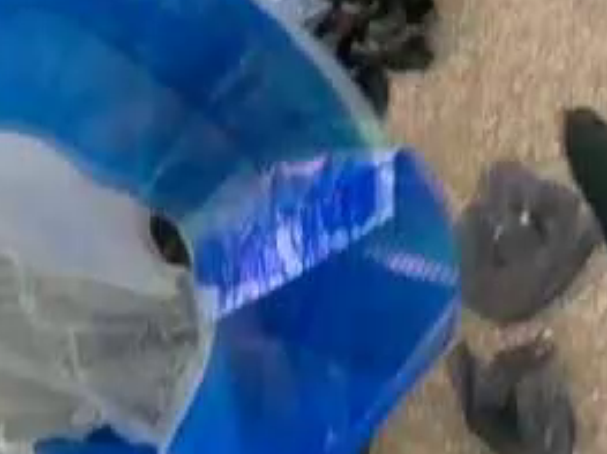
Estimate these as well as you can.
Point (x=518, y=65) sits 41.0cm from the camera.
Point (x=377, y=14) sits 45.1cm from the camera.
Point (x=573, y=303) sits 34.4cm from the camera.
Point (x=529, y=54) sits 41.0cm from the camera.
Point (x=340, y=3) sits 46.3cm from the camera.
